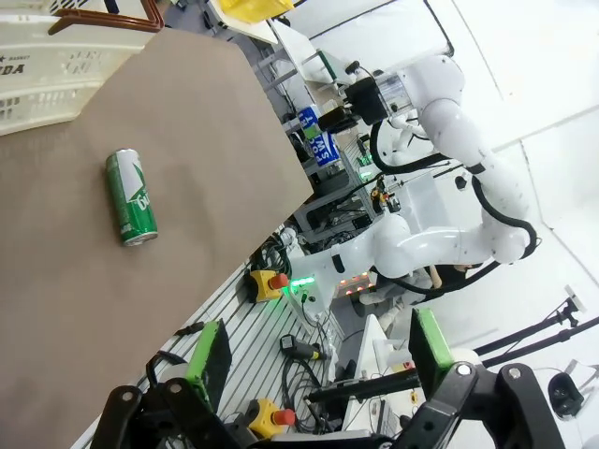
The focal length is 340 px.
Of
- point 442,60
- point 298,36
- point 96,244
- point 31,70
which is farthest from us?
point 298,36

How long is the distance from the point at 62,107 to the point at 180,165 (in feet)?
0.89

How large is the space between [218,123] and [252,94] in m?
0.29

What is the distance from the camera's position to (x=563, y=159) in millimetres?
3573

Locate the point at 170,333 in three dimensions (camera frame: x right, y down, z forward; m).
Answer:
(-0.188, 0.150, 0.453)

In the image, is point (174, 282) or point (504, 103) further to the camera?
point (504, 103)

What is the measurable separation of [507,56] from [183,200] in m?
4.47

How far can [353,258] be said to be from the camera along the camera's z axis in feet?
3.24

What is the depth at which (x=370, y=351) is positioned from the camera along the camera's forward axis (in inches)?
46.95

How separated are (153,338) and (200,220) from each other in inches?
9.66

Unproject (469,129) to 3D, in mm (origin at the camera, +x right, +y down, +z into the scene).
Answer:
(323, -192, 575)

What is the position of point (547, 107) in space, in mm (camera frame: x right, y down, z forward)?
(3223, -1608, 3395)

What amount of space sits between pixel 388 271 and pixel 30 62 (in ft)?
3.01

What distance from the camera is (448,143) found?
59.9cm

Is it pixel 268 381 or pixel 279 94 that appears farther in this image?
pixel 279 94

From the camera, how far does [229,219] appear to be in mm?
685

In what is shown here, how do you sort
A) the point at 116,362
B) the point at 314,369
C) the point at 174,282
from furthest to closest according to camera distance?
the point at 314,369 → the point at 174,282 → the point at 116,362

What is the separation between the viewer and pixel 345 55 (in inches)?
154.00

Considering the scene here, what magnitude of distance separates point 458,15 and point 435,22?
32.4 centimetres

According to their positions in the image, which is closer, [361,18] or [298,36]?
[298,36]

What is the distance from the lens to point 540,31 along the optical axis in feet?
9.84

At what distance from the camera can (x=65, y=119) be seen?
1.267 ft

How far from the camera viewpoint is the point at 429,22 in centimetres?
345.0
